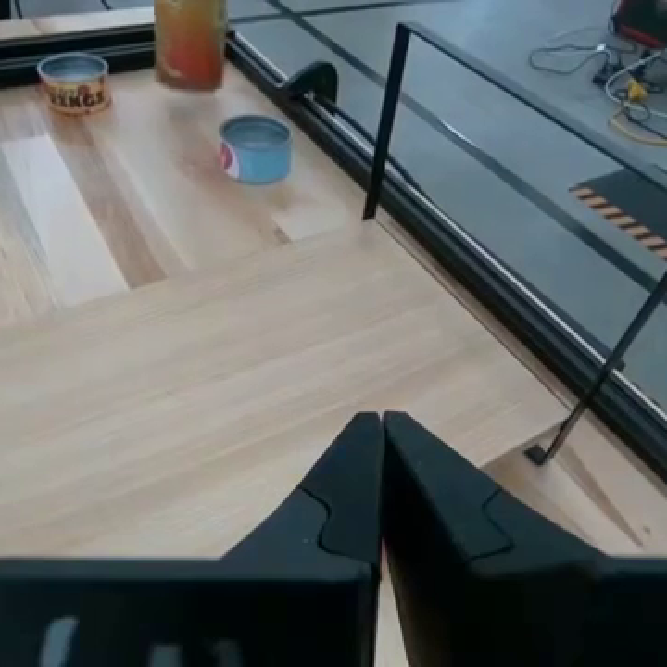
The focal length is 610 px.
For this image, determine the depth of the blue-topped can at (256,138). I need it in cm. About 54.4 cm
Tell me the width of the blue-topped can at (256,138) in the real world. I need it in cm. About 6.1 cm
